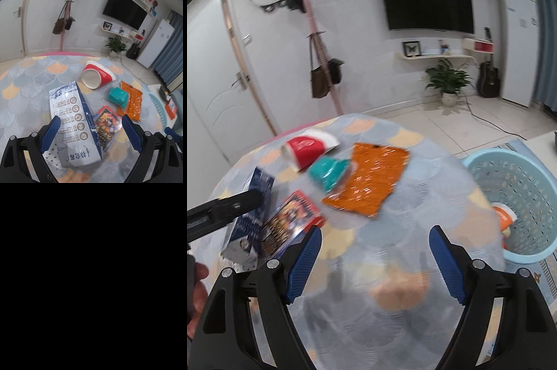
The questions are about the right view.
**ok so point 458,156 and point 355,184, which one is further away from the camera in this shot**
point 458,156

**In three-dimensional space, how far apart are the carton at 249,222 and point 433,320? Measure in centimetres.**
21.3 cm

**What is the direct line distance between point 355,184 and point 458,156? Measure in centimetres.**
123.7 cm

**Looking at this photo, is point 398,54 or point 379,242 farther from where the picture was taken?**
point 398,54

